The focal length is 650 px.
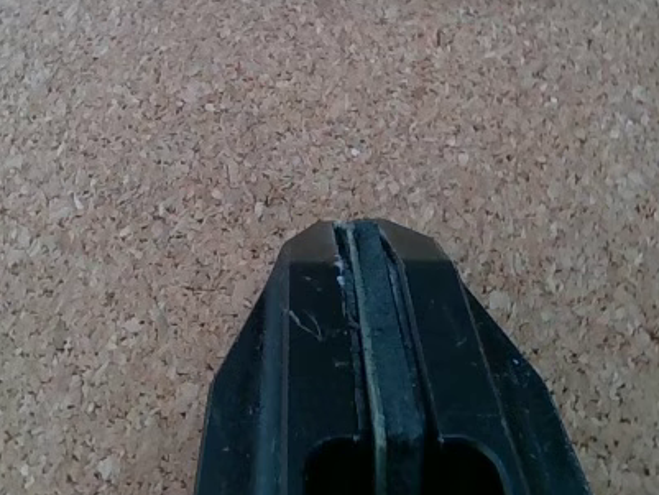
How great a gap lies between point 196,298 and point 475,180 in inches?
2.05

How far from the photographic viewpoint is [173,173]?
0.12 meters

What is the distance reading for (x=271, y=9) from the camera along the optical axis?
133 mm

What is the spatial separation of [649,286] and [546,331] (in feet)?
0.06

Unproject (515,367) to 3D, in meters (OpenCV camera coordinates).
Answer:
(0.019, 0.012, 0.069)

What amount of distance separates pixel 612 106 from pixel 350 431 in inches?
3.50

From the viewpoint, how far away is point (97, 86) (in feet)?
0.42

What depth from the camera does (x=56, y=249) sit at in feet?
0.37

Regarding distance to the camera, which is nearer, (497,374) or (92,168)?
(497,374)

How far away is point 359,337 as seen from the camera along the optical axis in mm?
68

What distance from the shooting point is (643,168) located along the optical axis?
11.5 cm

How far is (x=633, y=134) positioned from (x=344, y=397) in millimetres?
84

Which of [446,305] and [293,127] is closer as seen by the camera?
[446,305]

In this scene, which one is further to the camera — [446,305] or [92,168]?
[92,168]

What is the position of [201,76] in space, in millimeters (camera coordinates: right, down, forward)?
(-26, -34, 127)

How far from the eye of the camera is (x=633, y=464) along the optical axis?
9.4 cm

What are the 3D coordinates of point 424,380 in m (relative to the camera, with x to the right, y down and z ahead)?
(0.009, 0.013, 0.064)

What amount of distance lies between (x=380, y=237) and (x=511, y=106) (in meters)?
0.05

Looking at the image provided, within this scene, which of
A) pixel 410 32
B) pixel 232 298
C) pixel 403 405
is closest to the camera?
pixel 403 405

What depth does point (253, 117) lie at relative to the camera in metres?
0.12

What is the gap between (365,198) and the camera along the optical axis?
0.11m

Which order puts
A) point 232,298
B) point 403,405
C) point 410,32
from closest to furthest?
point 403,405, point 232,298, point 410,32
